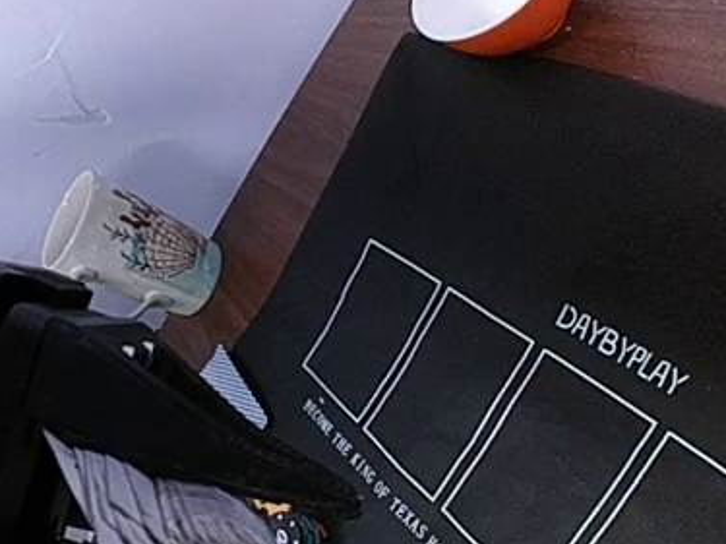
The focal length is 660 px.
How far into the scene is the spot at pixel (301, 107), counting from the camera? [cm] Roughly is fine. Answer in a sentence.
From where the picture was taken, the spot at pixel (301, 107) is about 58 cm away.

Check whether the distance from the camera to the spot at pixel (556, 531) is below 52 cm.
Yes.

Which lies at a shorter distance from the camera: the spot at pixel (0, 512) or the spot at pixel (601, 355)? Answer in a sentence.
Between the spot at pixel (0, 512) and the spot at pixel (601, 355), the one closer to the camera is the spot at pixel (0, 512).

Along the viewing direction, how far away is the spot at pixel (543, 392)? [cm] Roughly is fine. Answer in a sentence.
Looking through the camera, the spot at pixel (543, 392) is about 30 cm away.

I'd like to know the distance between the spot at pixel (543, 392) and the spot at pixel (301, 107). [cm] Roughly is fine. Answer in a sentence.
A string stretched from the spot at pixel (543, 392) to the spot at pixel (301, 107) would measure 37 cm.

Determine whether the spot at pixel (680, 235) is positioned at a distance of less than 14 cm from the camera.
No.

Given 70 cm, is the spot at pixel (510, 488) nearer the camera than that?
Yes.

